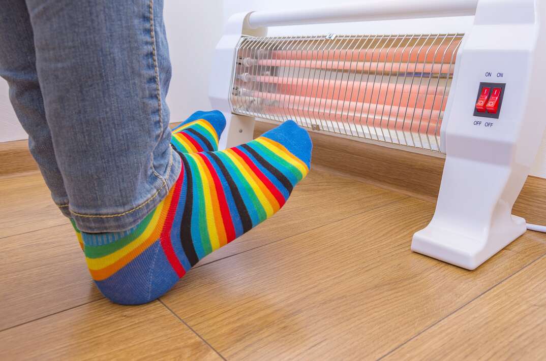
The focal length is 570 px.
range to the heater grille @ column 349, row 83: 841 millimeters
more remote of the jeans cuff @ column 133, row 212 and the heater base @ column 465, row 243: the heater base
